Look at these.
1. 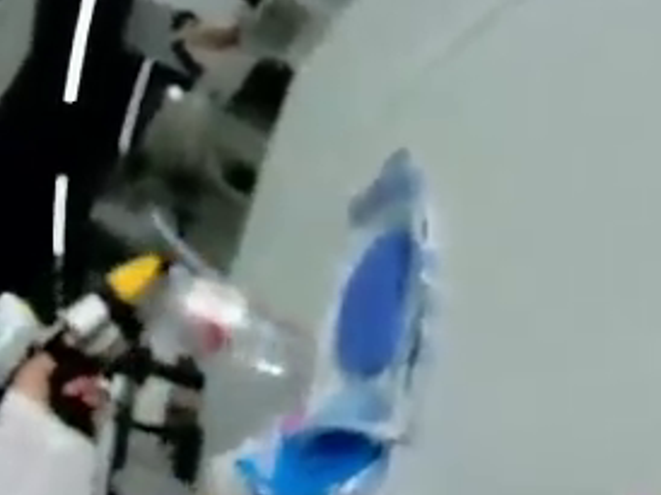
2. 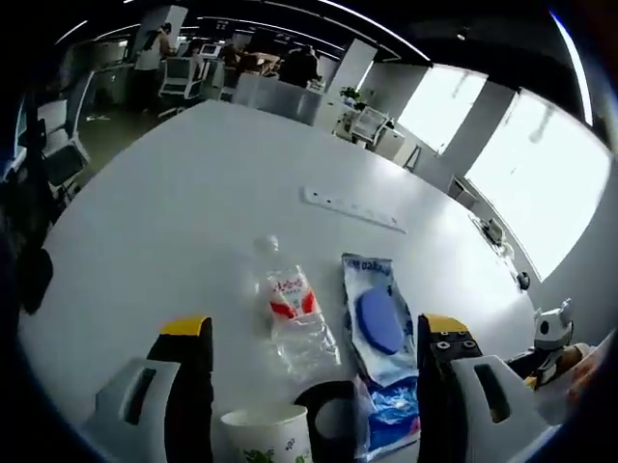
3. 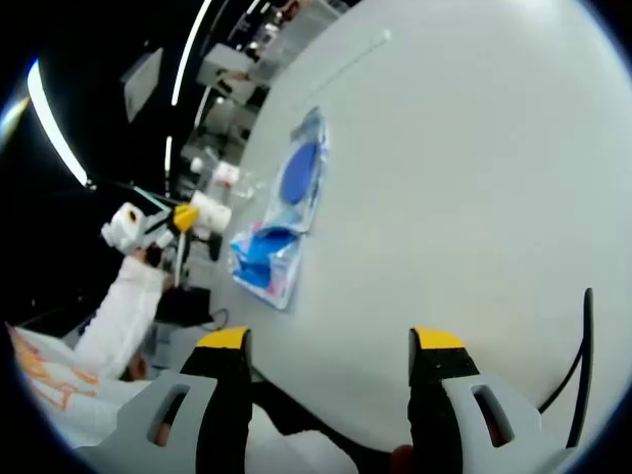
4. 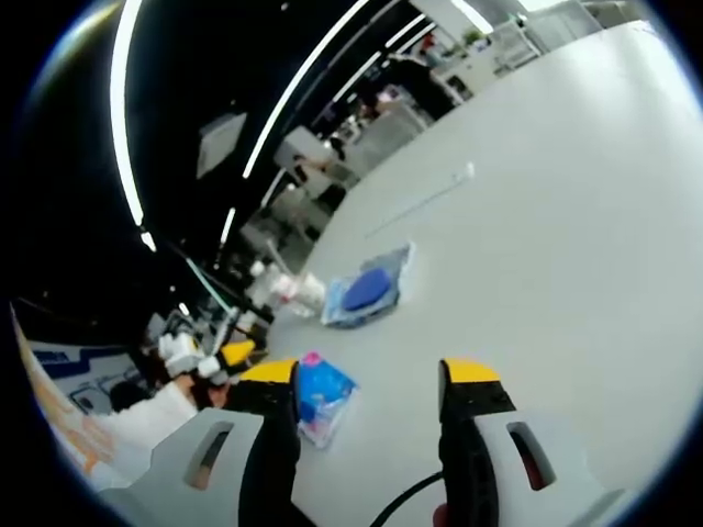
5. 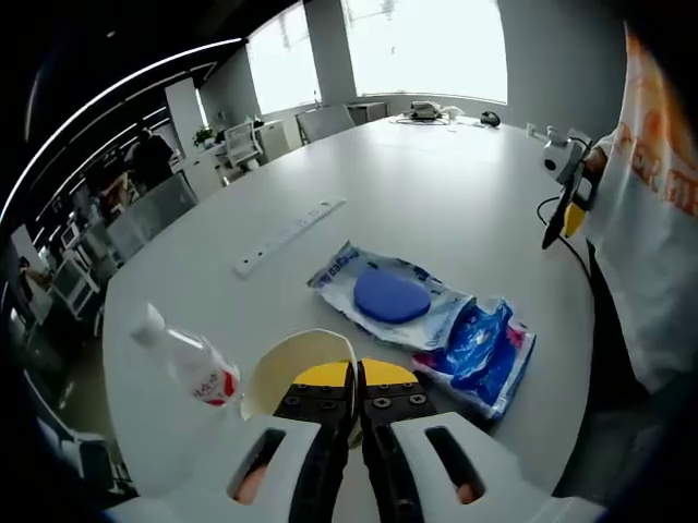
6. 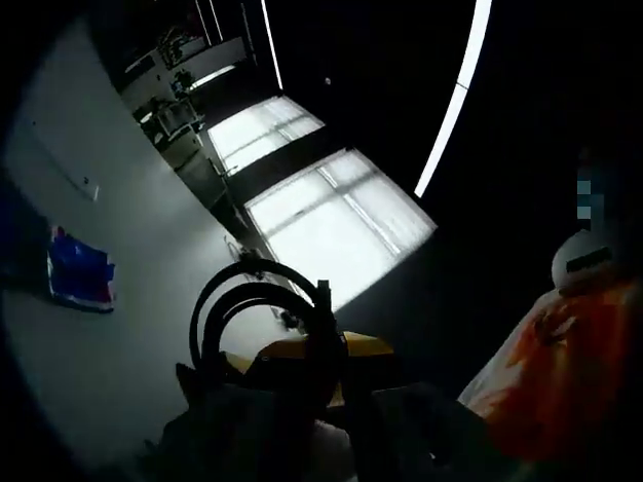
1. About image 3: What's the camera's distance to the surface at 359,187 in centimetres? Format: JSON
{"estimate_cm": 22.3}
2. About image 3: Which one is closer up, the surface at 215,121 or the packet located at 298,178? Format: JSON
{"estimate": "packet located at 298,178"}
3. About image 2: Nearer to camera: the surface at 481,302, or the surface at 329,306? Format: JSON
{"estimate": "surface at 329,306"}
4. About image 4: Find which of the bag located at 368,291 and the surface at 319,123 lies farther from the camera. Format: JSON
{"estimate": "surface at 319,123"}
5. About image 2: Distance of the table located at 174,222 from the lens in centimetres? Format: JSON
{"estimate_cm": 24.6}
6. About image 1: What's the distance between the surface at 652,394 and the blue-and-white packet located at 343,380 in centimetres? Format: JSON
{"estimate_cm": 23.5}
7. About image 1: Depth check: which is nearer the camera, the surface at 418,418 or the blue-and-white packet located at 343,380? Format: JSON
{"estimate": "surface at 418,418"}
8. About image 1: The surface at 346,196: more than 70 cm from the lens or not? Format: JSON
{"estimate": false}
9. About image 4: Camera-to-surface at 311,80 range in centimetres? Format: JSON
{"estimate_cm": 335.1}
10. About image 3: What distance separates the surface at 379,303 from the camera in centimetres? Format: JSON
{"estimate_cm": 16.8}
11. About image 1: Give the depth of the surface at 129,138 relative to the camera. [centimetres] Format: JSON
{"estimate_cm": 449.7}
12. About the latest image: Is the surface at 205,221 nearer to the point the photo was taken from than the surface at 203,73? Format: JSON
{"estimate": true}
